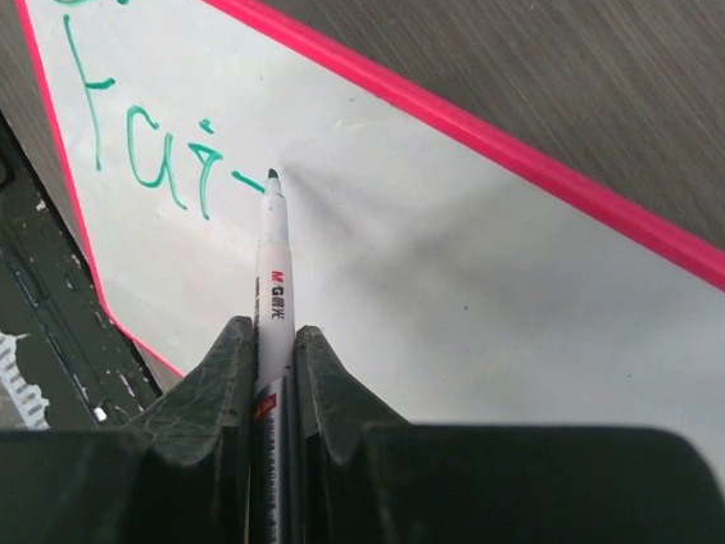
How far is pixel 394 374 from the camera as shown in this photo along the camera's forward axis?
22.7 cm

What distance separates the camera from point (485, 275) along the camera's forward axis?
16.6 cm

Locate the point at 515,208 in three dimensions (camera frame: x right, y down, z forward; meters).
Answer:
(0.038, -0.016, 0.147)

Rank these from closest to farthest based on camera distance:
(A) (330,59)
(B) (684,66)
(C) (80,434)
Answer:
1. (C) (80,434)
2. (A) (330,59)
3. (B) (684,66)

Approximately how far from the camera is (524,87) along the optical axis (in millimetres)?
361

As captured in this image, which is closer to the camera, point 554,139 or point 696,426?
point 696,426

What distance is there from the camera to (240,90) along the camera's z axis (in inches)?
6.62

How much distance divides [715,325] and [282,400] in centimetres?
10.1

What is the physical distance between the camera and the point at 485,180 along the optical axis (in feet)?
0.478

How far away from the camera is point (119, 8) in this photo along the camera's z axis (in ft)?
0.561

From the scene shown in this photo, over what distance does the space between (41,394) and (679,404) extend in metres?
0.455

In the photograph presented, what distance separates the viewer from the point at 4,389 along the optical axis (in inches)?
17.44

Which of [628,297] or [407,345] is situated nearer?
[628,297]

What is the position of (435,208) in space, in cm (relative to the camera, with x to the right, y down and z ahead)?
(2.0, -1.8, 16.0)

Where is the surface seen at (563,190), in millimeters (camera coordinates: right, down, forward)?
(47, -19, 137)

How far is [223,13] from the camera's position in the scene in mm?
151

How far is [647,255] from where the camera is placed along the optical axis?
0.136 meters

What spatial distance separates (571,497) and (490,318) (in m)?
0.145

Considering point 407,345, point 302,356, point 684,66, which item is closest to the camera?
point 302,356

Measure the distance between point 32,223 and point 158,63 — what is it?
0.325m

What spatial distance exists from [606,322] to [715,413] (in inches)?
1.37

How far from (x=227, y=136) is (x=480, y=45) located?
235mm

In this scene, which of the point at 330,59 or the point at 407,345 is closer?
the point at 330,59
